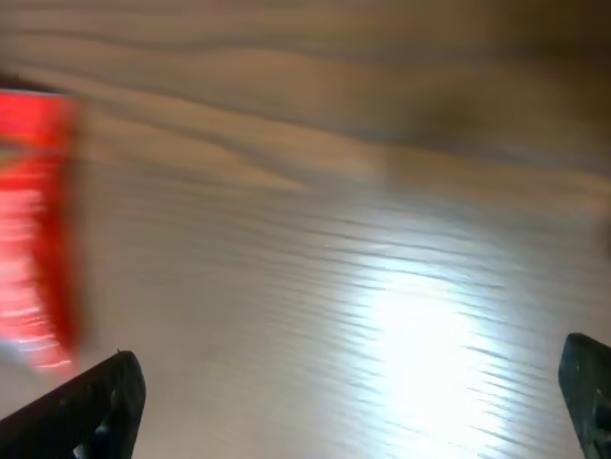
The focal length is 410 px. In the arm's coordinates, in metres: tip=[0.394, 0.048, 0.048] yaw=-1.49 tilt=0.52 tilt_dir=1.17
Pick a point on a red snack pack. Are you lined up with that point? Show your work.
Red snack pack: at (7, 191)
Spot straight below the gripper: (417, 297)
Offset right in the picture ≈ -0.206 m
Offset up in the picture ≈ 0.030 m
Picture right, in the arm's axes = (cos(yaw), sin(yaw)) = (cos(-1.49), sin(-1.49)) = (0.081, -0.997)
Picture up, in the arm's axes = (-sin(yaw), cos(yaw)) = (0.997, 0.081)
Move = offset right × picture right + offset up × picture up = -0.206 × (0.081, -0.997) + 0.030 × (0.997, 0.081) = (0.013, 0.208) m
New position = tip + move = (0.394, 0.048) + (0.013, 0.208) = (0.407, 0.256) m
Distance to move = √(0.013² + 0.208²) = 0.208 m
Lined up (within 0.02 m)? 0.208 ≥ 0.02, so no
